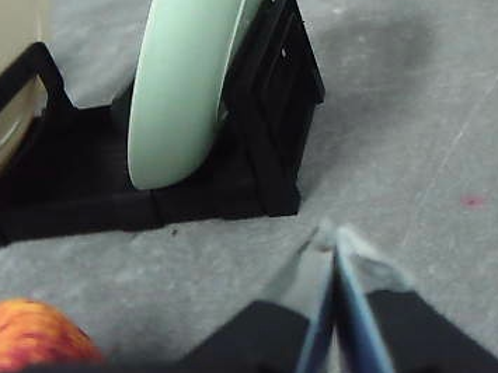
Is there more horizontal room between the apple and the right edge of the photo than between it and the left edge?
yes

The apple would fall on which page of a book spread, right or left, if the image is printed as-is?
left

